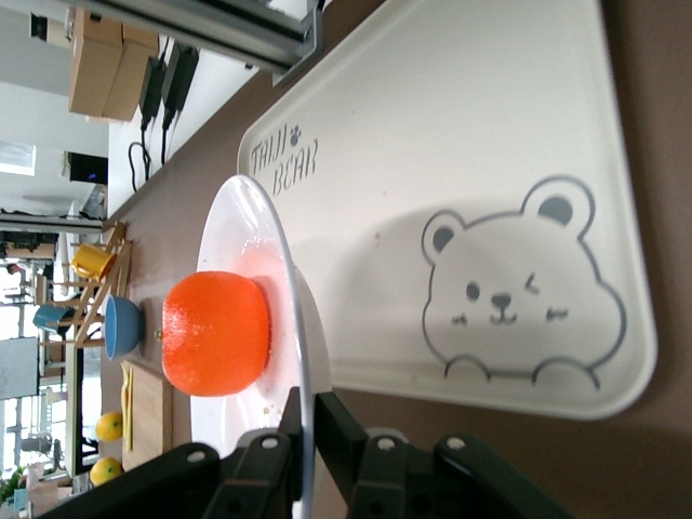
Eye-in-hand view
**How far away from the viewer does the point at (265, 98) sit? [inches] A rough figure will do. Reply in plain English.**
In camera coordinates, the point at (265, 98) has a depth of 18 inches.

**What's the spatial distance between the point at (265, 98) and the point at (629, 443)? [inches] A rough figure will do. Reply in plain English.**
In the real scene, the point at (265, 98) and the point at (629, 443) are separated by 17 inches, point to point.

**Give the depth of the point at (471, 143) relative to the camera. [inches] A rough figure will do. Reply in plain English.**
From the viewpoint of this photo, the point at (471, 143) is 9 inches away.

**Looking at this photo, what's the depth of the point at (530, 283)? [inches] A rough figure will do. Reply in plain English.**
Seen from the camera, the point at (530, 283) lies at a depth of 8 inches.

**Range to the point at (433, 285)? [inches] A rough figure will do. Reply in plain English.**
The distance from the camera to the point at (433, 285) is 10 inches.

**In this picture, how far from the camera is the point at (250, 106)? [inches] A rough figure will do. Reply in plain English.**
The point at (250, 106) lies at roughly 19 inches from the camera.

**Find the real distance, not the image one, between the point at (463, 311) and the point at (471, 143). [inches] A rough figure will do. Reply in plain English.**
The point at (471, 143) lies at a distance from the point at (463, 311) of about 4 inches.

